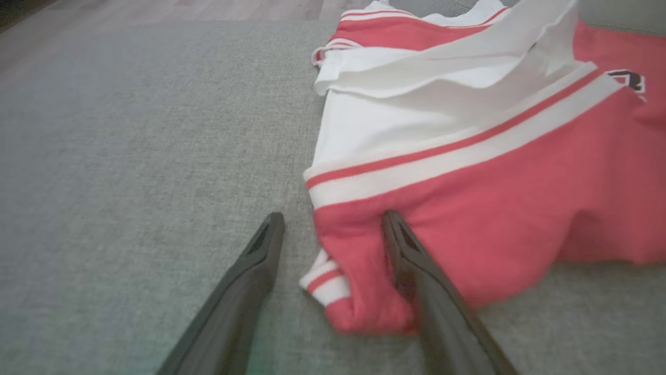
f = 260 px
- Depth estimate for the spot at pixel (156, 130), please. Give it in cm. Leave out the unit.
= 13.2
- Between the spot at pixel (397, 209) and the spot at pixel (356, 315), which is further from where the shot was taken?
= spot at pixel (397, 209)
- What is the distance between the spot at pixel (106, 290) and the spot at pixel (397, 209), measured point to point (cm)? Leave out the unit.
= 11.0
